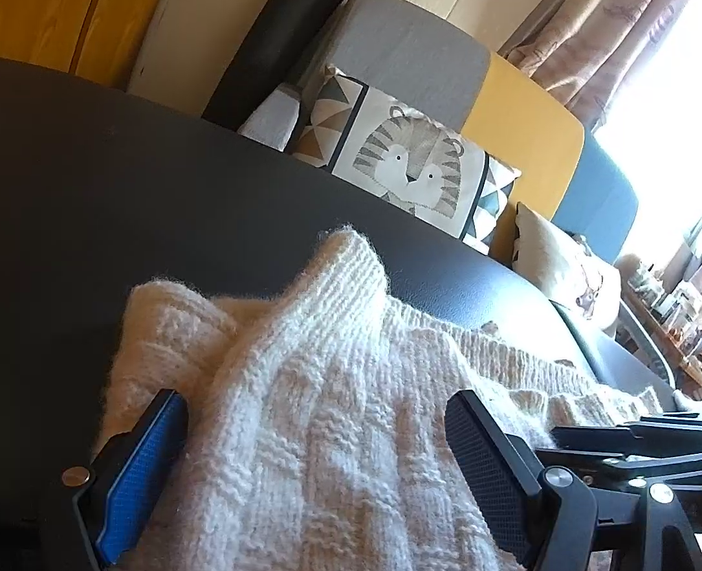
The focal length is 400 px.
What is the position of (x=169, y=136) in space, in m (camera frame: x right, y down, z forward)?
(-0.159, -0.134, 0.310)

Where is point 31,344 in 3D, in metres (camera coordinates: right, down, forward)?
(-0.124, 0.023, 0.117)

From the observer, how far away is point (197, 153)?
309mm

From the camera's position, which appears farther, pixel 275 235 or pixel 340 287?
pixel 275 235

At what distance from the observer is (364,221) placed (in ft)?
1.17

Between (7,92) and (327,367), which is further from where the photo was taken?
(7,92)

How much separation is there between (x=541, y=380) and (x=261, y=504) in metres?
0.21

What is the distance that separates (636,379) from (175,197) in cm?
64.9

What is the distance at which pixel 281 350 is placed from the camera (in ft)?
0.47

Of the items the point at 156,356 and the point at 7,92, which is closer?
the point at 156,356

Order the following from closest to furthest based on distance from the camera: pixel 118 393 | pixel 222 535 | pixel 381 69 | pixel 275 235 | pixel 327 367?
pixel 222 535, pixel 118 393, pixel 327 367, pixel 275 235, pixel 381 69

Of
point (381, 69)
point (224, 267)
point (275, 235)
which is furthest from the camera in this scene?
point (381, 69)

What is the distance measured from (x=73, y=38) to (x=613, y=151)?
1.60 meters

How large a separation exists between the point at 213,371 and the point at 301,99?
828 mm

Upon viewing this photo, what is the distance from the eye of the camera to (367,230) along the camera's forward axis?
13.48 inches

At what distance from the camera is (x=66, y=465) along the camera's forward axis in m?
0.10

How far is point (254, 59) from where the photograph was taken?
82.5 cm

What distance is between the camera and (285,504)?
103 mm

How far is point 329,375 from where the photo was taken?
0.15 m

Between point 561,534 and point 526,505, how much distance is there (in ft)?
0.04

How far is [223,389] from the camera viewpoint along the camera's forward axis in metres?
0.12

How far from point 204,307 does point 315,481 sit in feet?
0.25

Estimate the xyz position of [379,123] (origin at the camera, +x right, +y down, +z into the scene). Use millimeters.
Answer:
(63, -332, 768)
